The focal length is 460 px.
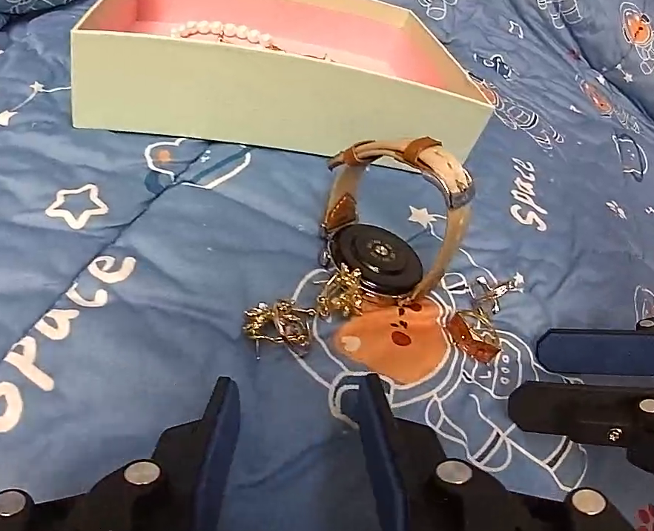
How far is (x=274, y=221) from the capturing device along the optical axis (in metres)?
0.177

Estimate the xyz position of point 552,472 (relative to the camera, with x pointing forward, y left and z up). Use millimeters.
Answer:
(129, -77, -69)

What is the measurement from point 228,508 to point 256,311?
63 mm

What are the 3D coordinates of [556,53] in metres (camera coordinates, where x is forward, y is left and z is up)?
(0.477, -0.293, 0.266)

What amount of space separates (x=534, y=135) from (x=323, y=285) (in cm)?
25.3

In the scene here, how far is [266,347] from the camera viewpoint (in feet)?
0.450

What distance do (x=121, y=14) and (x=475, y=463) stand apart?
0.286m

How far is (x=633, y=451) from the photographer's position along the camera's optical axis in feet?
0.341

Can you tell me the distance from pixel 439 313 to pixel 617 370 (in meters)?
0.078

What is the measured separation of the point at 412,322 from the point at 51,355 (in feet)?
0.396

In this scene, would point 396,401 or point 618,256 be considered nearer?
point 396,401

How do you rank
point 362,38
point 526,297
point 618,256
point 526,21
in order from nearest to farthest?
point 526,297
point 618,256
point 362,38
point 526,21

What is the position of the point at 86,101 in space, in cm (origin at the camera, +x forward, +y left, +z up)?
(17.0, 10.4, 7.2)

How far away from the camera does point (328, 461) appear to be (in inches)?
4.54

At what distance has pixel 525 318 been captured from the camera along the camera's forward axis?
18.5cm

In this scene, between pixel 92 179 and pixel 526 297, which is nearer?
pixel 92 179

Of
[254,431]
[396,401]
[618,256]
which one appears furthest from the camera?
[618,256]

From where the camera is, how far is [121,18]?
226 mm

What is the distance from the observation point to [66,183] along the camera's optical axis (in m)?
0.152

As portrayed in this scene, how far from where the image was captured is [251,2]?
278 mm

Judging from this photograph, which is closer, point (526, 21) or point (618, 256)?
point (618, 256)

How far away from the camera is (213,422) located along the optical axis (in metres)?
0.091

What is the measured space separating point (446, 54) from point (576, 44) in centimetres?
38.7
